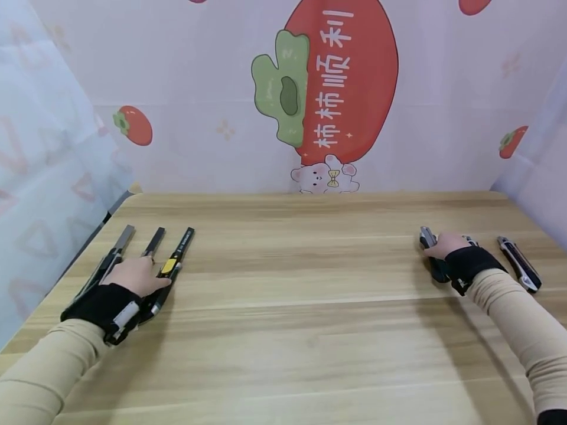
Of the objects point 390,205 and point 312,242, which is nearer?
point 312,242

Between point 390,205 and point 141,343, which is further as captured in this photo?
point 390,205

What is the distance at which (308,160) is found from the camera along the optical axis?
67.8 centimetres

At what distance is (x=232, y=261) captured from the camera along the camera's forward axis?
56.6 cm

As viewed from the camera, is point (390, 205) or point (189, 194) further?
point (189, 194)

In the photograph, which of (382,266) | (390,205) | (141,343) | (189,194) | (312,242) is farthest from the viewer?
(189,194)

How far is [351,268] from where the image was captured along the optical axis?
0.53 m

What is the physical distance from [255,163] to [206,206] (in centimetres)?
16.7

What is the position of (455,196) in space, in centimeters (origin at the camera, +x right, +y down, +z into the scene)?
(45.1, -4.6, 67.3)

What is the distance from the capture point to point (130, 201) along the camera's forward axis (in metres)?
0.72

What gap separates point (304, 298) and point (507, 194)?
631mm

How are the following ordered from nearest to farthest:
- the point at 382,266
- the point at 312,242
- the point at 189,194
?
the point at 382,266
the point at 312,242
the point at 189,194

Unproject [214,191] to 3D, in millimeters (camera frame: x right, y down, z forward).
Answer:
(-170, -59, 732)

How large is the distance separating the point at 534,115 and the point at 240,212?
2.372 ft

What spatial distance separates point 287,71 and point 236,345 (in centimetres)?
52.6

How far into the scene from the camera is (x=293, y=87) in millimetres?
544

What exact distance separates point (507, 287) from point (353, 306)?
0.23 m

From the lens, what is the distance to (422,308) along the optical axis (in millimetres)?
444

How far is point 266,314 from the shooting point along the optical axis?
456 mm

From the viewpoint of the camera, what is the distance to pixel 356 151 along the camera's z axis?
0.65 metres

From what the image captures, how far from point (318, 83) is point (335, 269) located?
1.370ft

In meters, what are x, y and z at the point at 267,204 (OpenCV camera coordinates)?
(-0.038, -0.024, 0.716)

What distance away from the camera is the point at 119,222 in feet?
2.17
